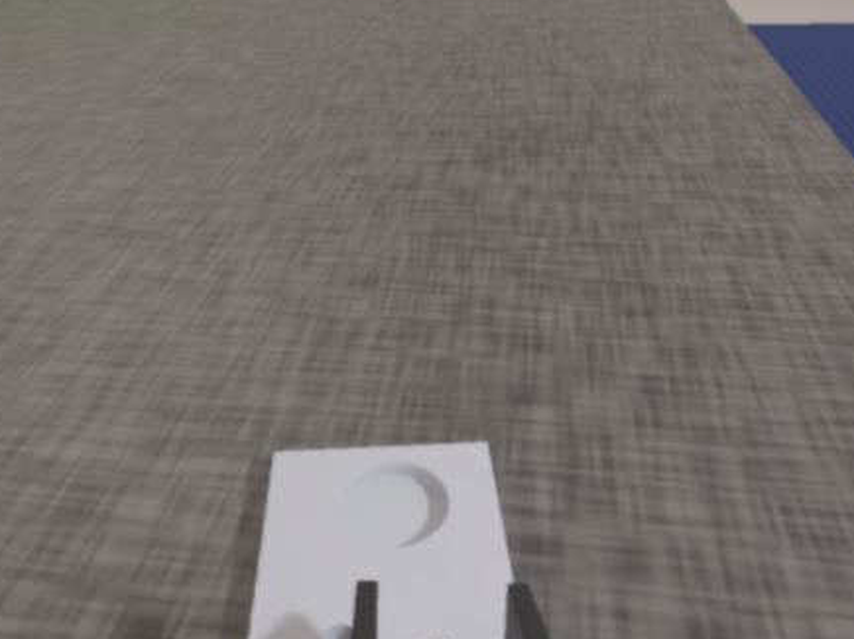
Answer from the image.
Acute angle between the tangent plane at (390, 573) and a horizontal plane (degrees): 0°
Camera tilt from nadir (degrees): 56°
